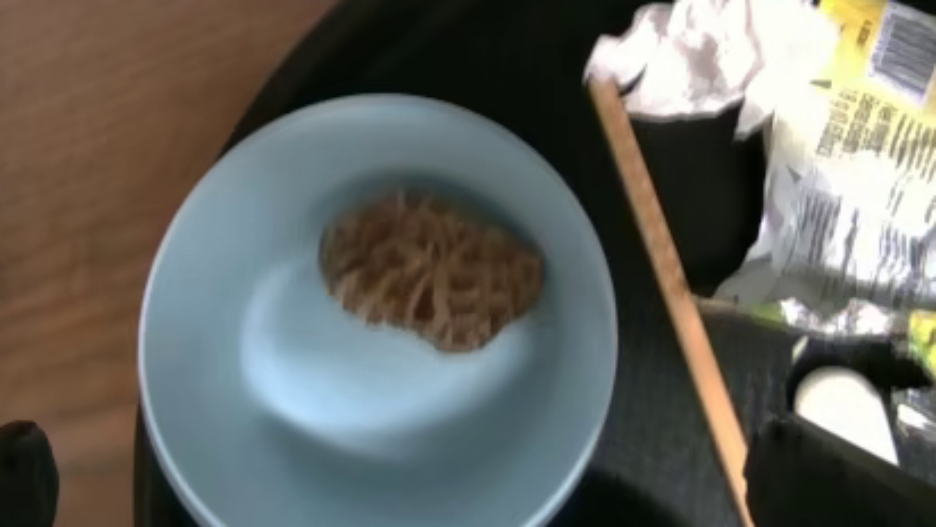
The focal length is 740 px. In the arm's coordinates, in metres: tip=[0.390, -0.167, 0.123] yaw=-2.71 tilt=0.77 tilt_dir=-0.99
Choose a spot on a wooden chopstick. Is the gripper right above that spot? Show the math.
Wooden chopstick: at (728, 437)
Spot straight below the gripper: (463, 439)
Error right in the picture ≈ 0.074 m
Error up in the picture ≈ 0.001 m
Picture right, in the arm's axes = (cos(yaw), sin(yaw)) = (cos(-2.71), sin(-2.71)) = (-0.908, -0.418)
Picture up, in the arm's axes = (-sin(yaw), cos(yaw)) = (0.418, -0.908)
Move = error right × picture right + error up × picture up = 0.074 × (-0.908, -0.418) + 0.001 × (0.418, -0.908) = (-0.067, -0.032) m
New position = tip + move = (0.390, -0.167) + (-0.067, -0.032) = (0.323, -0.199) m
Length of the move = √((-0.067)² + (-0.032)²) = 0.074 m
Lined up (within 0.02 m)? 0.074 ≥ 0.02, so no
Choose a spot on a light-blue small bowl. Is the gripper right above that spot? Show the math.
Light-blue small bowl: at (375, 457)
Spot straight below the gripper: (463, 439)
Error right in the picture ≈ -0.026 m
Error up in the picture ≈ -0.006 m
Picture right, in the arm's axes = (cos(yaw), sin(yaw)) = (cos(-2.71), sin(-2.71)) = (-0.908, -0.418)
Picture up, in the arm's axes = (-sin(yaw), cos(yaw)) = (0.418, -0.908)
Move = error right × picture right + error up × picture up = -0.026 × (-0.908, -0.418) + (-0.006) × (0.418, -0.908) = (0.021, 0.016) m
New position = tip + move = (0.390, -0.167) + (0.021, 0.016) = (0.411, -0.151) m
Length of the move = √(0.021² + 0.016²) = 0.026 m
Lined up (within 0.02 m)? 0.026 ≥ 0.02, so no
